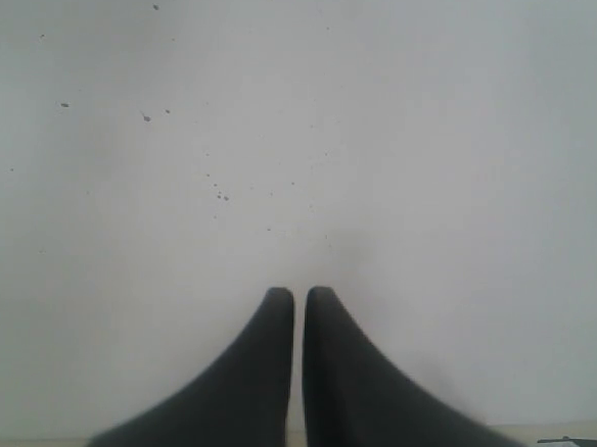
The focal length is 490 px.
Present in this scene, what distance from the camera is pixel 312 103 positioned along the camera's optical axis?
66.8 cm

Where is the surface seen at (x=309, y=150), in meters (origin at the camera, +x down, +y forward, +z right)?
(-0.101, 0.675, 0.015)

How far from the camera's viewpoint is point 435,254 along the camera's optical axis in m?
0.74

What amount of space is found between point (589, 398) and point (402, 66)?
0.63 m

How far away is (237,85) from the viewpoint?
643 mm

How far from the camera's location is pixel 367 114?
686 mm

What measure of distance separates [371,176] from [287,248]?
0.519ft

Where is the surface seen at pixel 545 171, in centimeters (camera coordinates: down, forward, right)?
(-8.0, 75.9, 37.9)

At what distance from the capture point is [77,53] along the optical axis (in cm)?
59.8

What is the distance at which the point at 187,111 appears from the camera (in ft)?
2.08

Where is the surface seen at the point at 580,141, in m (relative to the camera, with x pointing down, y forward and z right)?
(-0.128, 0.764, 0.436)

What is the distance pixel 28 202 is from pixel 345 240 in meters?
0.41

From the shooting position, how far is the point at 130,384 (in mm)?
658

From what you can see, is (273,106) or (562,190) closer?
(273,106)

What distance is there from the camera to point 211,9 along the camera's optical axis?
62.5 cm

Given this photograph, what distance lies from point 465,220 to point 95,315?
0.53 meters

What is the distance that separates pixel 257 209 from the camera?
0.67m

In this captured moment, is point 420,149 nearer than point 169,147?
No

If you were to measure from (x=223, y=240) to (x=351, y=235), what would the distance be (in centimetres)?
18.2

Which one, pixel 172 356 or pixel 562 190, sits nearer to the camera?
pixel 172 356

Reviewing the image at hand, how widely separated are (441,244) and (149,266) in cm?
41.8
